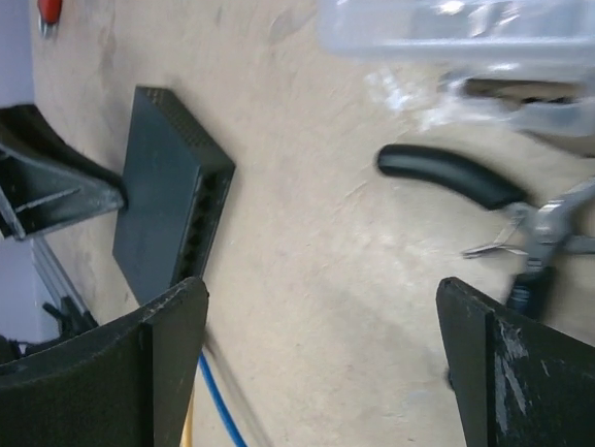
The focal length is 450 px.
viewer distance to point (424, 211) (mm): 176
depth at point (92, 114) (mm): 474
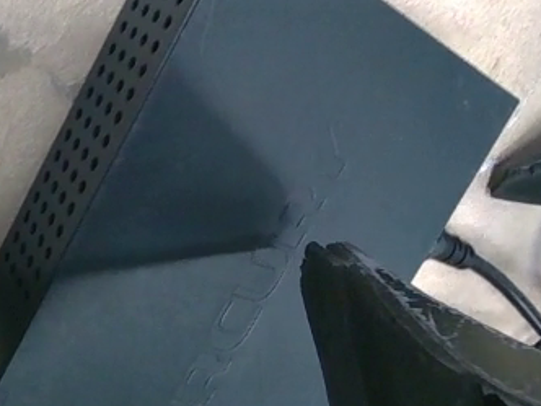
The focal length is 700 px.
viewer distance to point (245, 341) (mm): 169
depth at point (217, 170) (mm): 142
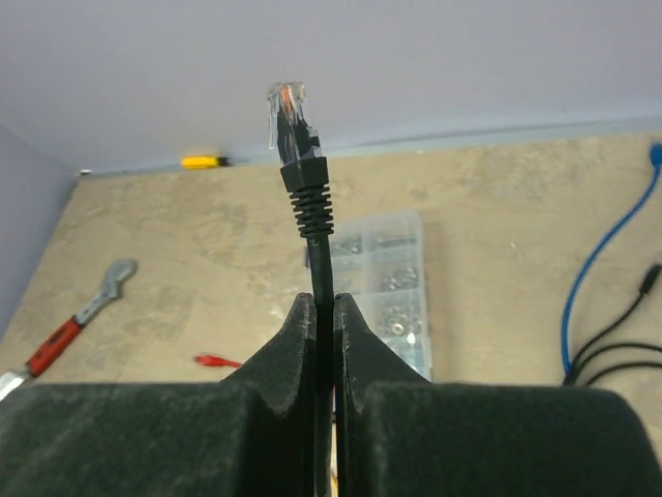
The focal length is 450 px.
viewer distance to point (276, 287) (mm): 598
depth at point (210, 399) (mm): 33
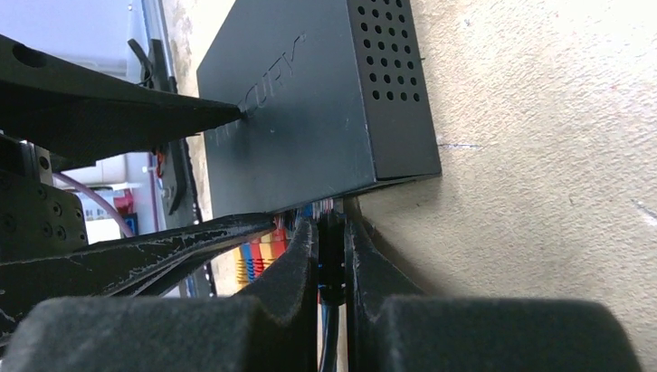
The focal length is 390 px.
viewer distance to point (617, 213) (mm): 76
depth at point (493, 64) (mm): 97
